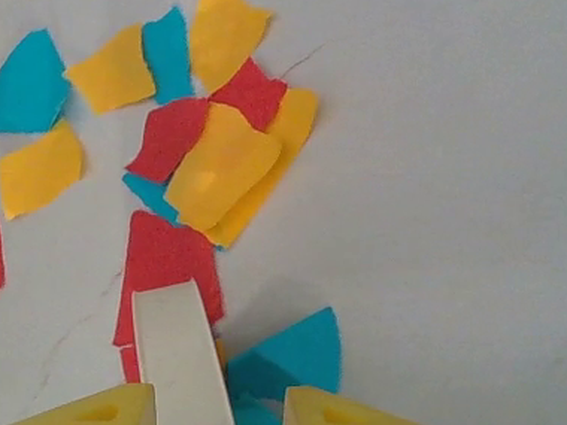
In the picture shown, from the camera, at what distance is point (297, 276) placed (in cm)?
23.7

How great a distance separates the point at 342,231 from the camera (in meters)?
0.23

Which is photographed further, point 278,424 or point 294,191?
point 294,191

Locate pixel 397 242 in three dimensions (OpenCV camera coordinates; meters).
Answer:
(0.042, 0.011, 0.226)

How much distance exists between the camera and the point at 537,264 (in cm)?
20.6

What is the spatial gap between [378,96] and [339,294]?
8.2 cm

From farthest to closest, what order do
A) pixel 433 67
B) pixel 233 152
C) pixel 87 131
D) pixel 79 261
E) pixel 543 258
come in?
pixel 87 131, pixel 79 261, pixel 233 152, pixel 433 67, pixel 543 258

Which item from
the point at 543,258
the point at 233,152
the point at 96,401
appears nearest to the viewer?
the point at 96,401

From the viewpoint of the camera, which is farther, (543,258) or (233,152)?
(233,152)

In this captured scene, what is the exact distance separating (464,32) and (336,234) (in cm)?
9.4

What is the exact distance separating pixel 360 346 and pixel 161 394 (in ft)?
0.29

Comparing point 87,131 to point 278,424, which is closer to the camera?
point 278,424

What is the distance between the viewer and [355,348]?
0.725 feet

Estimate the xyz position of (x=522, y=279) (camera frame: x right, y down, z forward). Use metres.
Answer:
(0.080, 0.022, 0.207)

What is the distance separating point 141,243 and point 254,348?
75mm

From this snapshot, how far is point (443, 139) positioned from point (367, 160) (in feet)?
0.10

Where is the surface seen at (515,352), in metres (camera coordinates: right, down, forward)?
(0.075, 0.046, 0.202)

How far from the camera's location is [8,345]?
28.4 cm

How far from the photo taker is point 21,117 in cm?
32.4

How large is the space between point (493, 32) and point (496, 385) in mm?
130

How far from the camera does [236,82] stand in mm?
271

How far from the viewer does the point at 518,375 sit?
20.0 cm

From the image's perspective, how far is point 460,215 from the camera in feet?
0.72
